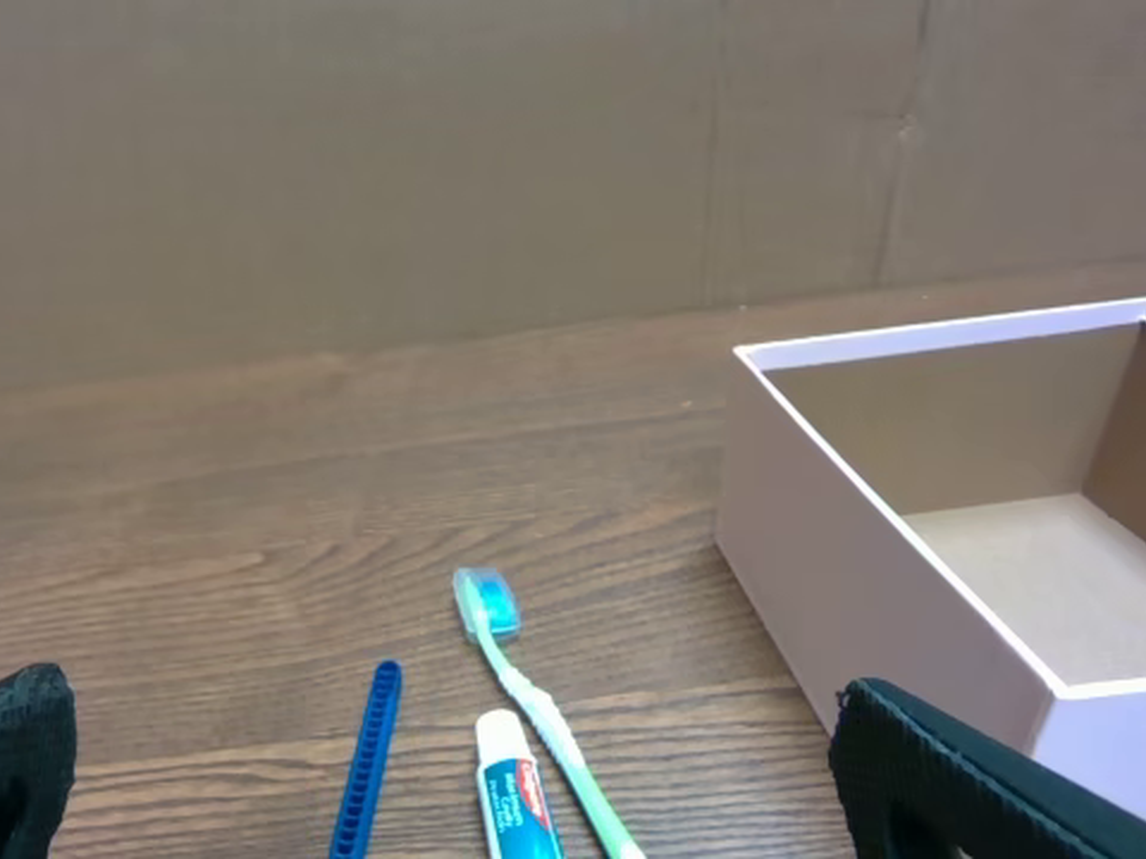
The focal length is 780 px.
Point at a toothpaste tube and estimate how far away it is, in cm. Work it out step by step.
Pixel: (514, 807)
Edge pixels: (481, 792), (540, 782)
Apparent size = sqrt((540 - 481)^2 + (792 - 782)^2) = 60 px
Real size ≈ 1.9 cm
Distance = focal length * real size / apparent size = 780 * 1.9 / 60 = 24.7 cm
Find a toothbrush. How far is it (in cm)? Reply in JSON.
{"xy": [488, 609], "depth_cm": 33.0}
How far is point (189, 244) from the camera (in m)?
0.557
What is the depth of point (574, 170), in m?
0.556
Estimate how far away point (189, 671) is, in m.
0.332
